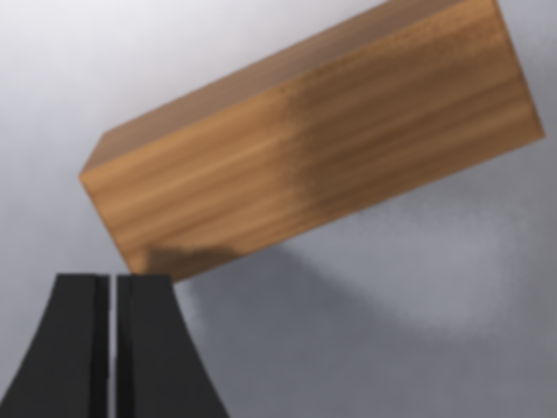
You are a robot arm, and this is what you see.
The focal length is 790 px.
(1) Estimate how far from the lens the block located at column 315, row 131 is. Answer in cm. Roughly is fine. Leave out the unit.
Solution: 16
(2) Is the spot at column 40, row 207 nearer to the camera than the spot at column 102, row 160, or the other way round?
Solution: spot at column 102, row 160
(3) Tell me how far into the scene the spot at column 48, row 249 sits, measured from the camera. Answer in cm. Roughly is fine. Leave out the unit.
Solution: 21
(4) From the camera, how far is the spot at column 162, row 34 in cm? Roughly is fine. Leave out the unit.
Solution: 19
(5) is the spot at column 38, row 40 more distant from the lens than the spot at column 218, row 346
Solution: no
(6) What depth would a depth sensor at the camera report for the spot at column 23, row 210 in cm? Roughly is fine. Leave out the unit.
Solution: 20
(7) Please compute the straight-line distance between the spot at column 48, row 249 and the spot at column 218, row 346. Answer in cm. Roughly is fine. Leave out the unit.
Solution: 5
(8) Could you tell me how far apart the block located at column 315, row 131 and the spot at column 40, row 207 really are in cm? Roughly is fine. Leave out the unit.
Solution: 8
